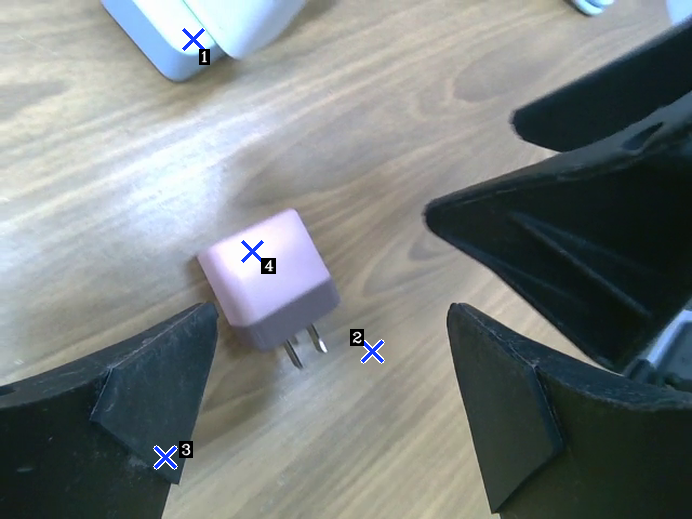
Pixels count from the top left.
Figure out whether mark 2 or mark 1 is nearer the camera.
Mark 1.

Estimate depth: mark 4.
Roughly 6.2 inches.

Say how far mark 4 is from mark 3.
Roughly 2.9 inches.

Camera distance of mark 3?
Roughly 4.3 inches.

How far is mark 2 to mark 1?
Roughly 6.1 inches.

